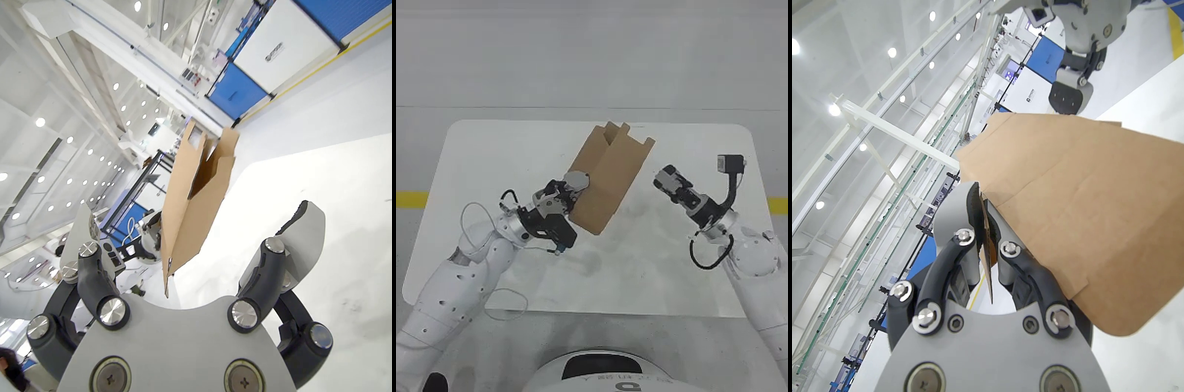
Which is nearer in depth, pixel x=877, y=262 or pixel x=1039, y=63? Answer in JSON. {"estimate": "pixel x=1039, y=63"}
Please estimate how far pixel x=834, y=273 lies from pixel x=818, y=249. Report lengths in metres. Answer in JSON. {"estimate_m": 0.83}
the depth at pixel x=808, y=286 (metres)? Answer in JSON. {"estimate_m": 4.23}
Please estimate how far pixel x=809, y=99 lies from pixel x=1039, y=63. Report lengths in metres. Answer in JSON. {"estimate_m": 4.37}
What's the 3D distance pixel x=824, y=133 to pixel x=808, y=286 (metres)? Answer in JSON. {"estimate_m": 3.96}
